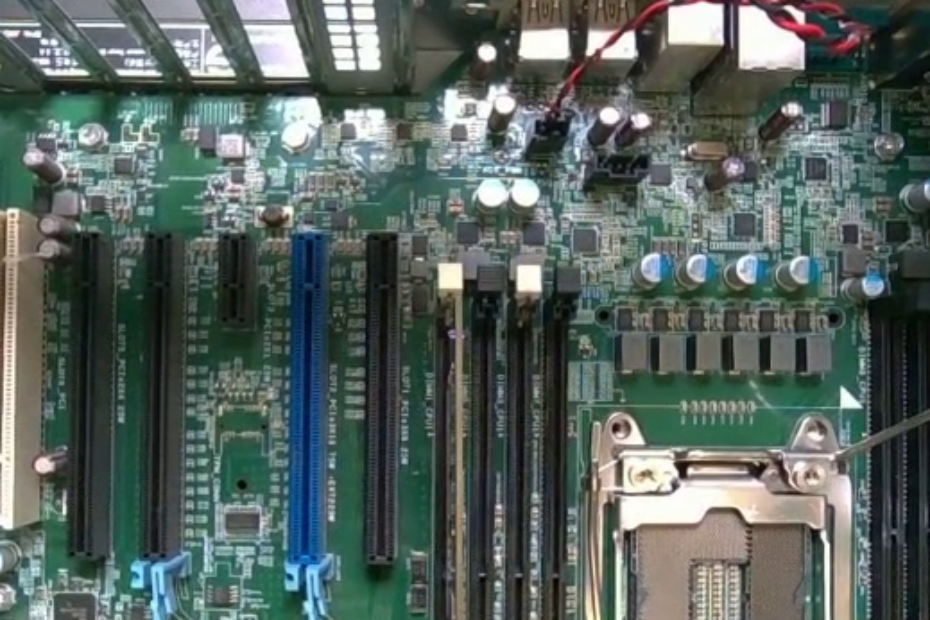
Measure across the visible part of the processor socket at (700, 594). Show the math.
Physical size ≈ 7.6 cm
Opposite edges: (588, 594), (852, 594)
Size in pixels = 852 - 588 = 264 px
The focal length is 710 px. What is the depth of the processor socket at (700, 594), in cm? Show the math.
Depth = focal length × physical size / size in pixels = 710 × 7.6 / 264 = 20.4 cm
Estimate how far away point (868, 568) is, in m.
0.20
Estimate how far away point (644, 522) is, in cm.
19.7
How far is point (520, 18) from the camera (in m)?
0.19
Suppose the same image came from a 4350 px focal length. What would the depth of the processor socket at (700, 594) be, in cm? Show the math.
Depth = focal length × physical size / size in pixels = 4350 × 7.6 / 264 = 125.2 cm
